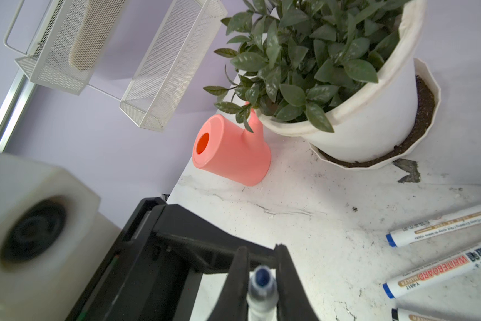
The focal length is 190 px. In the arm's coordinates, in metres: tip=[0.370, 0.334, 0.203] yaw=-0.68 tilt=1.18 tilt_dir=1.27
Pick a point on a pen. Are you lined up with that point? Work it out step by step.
Pen: pixel (262, 288)
Going straight down, the gripper lands at: (366, 266)
Offset right in the image ~ 0.020 m (measured in the arm's xy plane; from this camera angle, the point appears left of the landing spot)
Offset up in the image ~ -0.011 m
Image right, in the arm's axes = (cos(yaw), sin(yaw)) = (cos(-0.68), sin(-0.68)) = (0.778, -0.629)
Image up, in the arm's axes = (-sin(yaw), cos(yaw)) = (0.629, 0.778)
Move = offset right * image right + offset up * image up = 0.020 * (0.778, -0.629) + (-0.011) * (0.629, 0.778) = (0.009, -0.021) m
Target = tip + move = (0.370, 0.334) + (0.009, -0.021) = (0.379, 0.313) m
Distance to move = sqrt(0.009**2 + (-0.021)**2) = 0.023 m
Lined up (within 0.02 m)? 0.023 >= 0.02, so no
